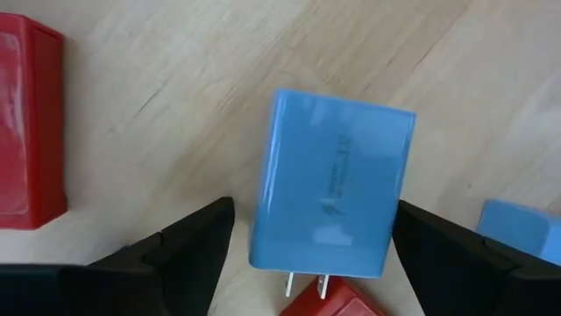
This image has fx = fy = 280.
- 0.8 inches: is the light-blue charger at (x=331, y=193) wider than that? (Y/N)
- Y
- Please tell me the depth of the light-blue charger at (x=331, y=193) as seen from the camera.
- The camera is 8.4 centimeters from the light-blue charger at (x=331, y=193).
